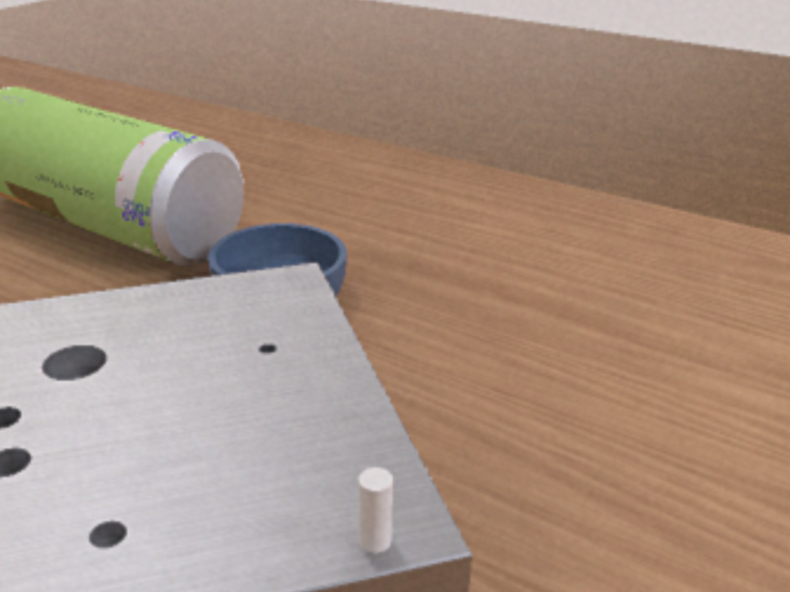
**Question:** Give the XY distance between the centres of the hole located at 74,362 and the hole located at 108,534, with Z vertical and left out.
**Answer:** 0.07 metres.

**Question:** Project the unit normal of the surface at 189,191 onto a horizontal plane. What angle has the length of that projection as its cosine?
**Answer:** 0°.

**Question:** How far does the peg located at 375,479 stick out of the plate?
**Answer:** 0.02 metres.

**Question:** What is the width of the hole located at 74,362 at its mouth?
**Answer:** 0.02 metres.

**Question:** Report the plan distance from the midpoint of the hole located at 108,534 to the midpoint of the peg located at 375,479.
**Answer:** 0.06 metres.

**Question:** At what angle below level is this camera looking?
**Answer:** 30°.

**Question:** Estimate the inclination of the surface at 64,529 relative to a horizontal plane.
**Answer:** 0°.

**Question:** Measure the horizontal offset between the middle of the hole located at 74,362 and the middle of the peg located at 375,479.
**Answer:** 0.11 metres.

